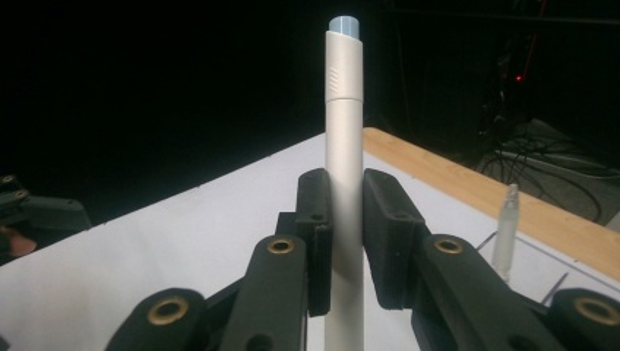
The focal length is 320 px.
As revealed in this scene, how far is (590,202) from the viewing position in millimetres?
1385

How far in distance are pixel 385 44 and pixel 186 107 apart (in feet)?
2.812

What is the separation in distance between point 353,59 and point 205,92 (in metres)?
0.964

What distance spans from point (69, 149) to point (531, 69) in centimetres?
212.3

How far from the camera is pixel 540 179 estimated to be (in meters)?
1.544

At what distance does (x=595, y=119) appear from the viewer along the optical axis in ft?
4.899

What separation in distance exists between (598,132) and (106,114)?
78.90 inches

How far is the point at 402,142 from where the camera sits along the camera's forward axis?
0.573m

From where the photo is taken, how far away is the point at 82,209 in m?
0.229

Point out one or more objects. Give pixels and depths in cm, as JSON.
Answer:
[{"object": "white pen", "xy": [344, 167], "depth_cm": 8.8}]

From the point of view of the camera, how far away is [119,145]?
33.06 inches

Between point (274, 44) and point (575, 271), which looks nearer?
point (575, 271)

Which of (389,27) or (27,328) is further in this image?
(389,27)

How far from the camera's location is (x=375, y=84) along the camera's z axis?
141.2 centimetres

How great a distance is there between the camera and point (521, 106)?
185.8 cm

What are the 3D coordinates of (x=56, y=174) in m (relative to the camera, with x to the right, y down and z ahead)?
(-0.608, -0.001, 0.756)

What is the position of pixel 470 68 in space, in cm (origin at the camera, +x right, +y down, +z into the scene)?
(73.1, -49.0, 144.4)

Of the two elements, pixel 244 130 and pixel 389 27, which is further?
pixel 389 27
